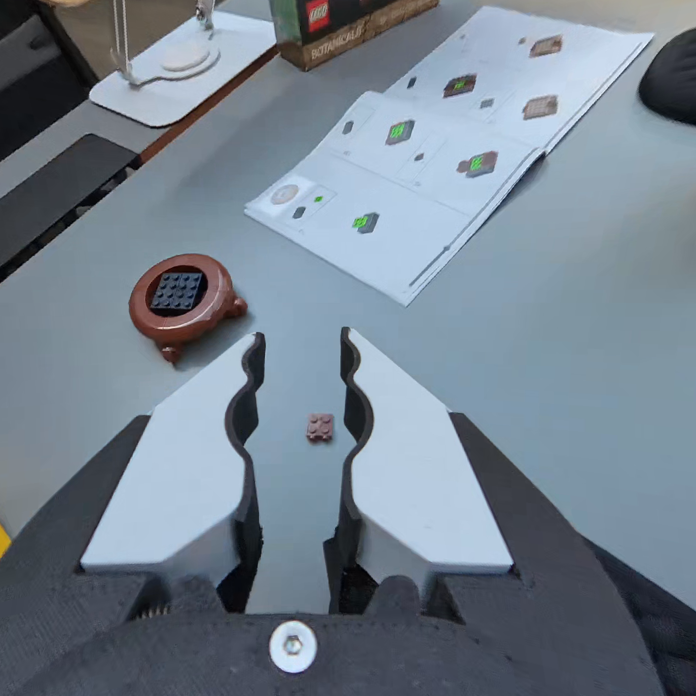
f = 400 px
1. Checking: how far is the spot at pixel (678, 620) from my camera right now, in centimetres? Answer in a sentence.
The estimated depth of the spot at pixel (678, 620) from the camera is 17.8cm.
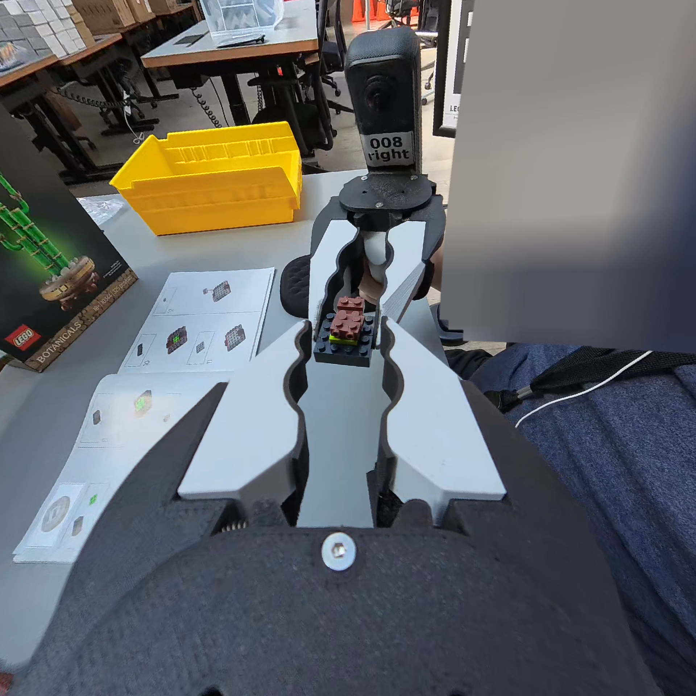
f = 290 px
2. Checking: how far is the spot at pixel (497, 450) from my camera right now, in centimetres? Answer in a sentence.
The estimated depth of the spot at pixel (497, 450) from the camera is 7.2cm.
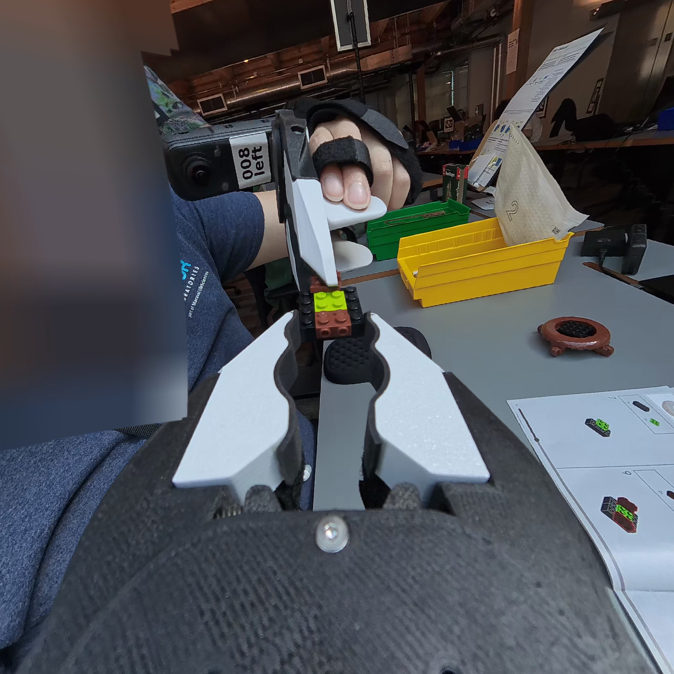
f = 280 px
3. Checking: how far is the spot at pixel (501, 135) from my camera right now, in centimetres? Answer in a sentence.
The estimated depth of the spot at pixel (501, 135) from the camera is 103.5cm.
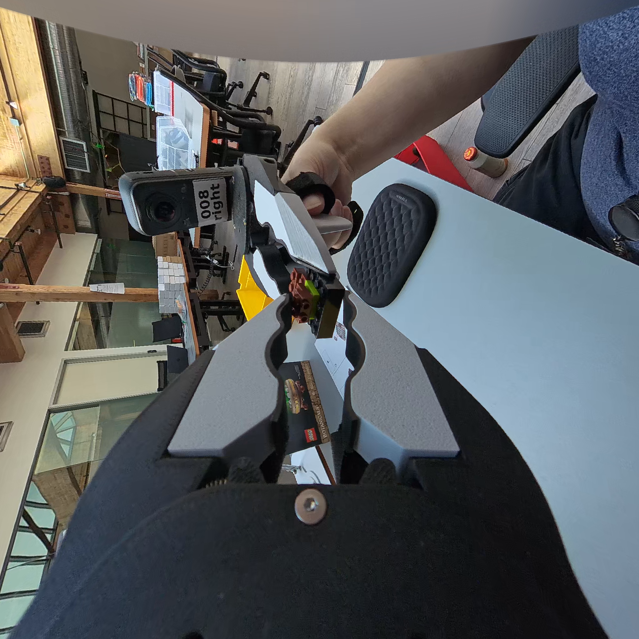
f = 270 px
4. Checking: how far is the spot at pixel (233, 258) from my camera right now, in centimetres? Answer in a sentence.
The estimated depth of the spot at pixel (233, 258) from the camera is 413.9cm.
